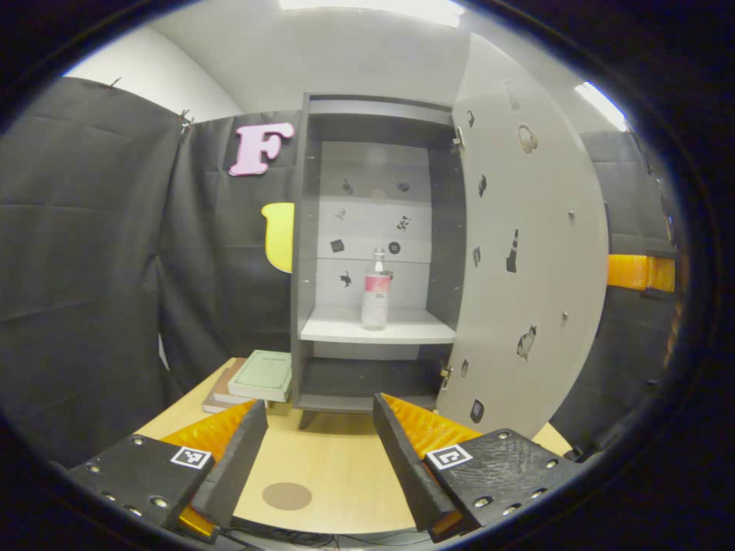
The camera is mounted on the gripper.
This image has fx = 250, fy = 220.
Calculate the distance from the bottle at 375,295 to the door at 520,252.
About 33.1 cm
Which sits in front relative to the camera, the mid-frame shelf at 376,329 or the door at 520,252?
The door
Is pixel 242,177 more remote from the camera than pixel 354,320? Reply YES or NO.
YES
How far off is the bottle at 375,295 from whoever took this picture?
About 55.1 cm
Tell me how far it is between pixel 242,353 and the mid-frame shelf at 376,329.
About 70.9 cm
